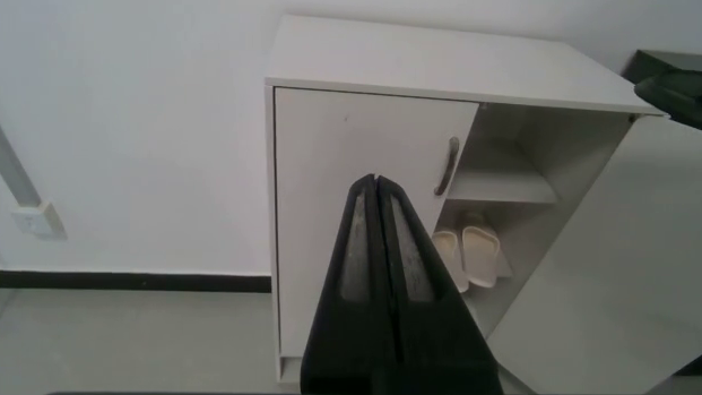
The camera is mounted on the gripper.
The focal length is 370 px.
The scene depth at the point at <233, 89> is 67.1cm.
Seen from the camera, the point at <152, 95> lies at a depth of 66.9cm.
As for the point at <198, 229> and the point at <311, 27>, the farther away is the point at <198, 229>.
Seen from the camera, the point at <516, 169> lies at a depth of 70.1cm.
The depth of the point at <54, 312> is 92.7cm.
The point at <115, 228> appears at a camera distance of 85.9cm.
